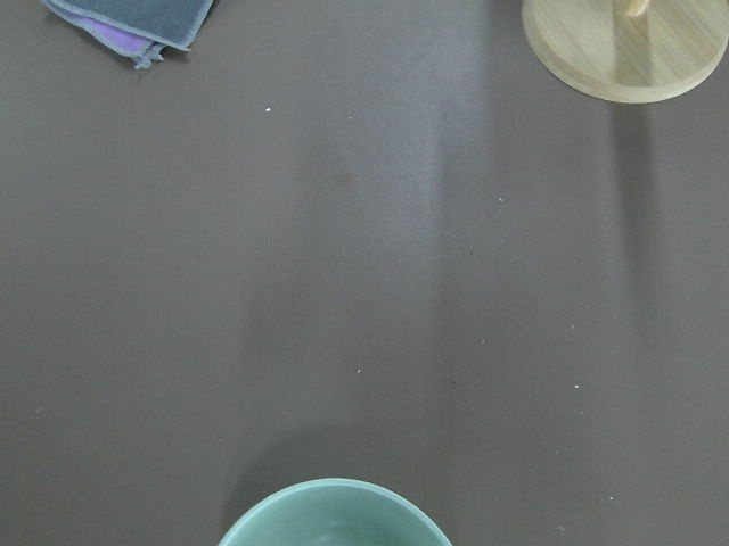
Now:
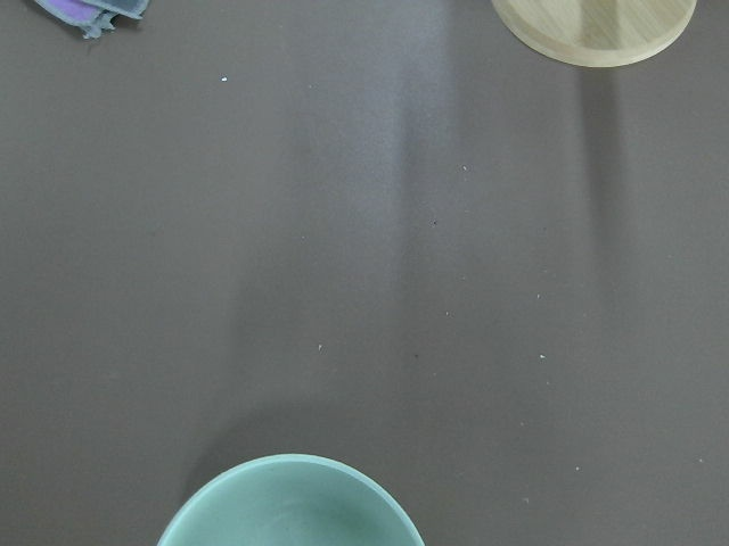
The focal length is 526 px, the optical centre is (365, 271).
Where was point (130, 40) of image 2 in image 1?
[178, 71]
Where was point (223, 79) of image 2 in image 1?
[267, 109]
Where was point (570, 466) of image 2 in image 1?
[604, 497]
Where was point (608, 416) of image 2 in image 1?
[642, 448]
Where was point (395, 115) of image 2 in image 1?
[433, 147]
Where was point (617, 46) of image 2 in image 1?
[651, 83]
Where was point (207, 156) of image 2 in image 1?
[251, 184]
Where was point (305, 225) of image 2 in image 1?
[345, 253]
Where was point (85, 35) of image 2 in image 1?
[136, 66]
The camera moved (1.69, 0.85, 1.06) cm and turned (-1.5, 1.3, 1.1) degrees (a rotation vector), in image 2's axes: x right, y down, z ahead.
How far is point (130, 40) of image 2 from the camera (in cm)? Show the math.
Same point in image 1: (178, 71)
Lens distortion: small
Corrected for the turn = (178, 71) rotated by (1.5, -1.3, -1.1) degrees = (158, 57)
Parallax in x = 158 − 130 = 28 px
Pixels from centre = 158 − 365 = -207 px
Depth = (focal length × move right − pixels from centre × move ahead) / parallax = (526 × 1.69 − (-207) × 1.06) / 28 = (888.94 − (-219.42)) / 28 = 1108.36 / 28 = 39.6 cm
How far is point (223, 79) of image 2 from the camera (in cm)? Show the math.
Same point in image 1: (267, 109)
Lens distortion: small
Corrected for the turn = (267, 109) rotated by (1.5, -1.3, -1.1) degrees = (250, 95)
Parallax in x = 250 − 223 = 27 px
Pixels from centre = 250 − 365 = -115 px
Depth = (focal length × move right − pixels from centre × move ahead) / parallax = (526 × 1.69 − (-115) × 1.06) / 27 = (888.94 − (-121.9)) / 27 = 1010.84 / 27 = 37.4 cm
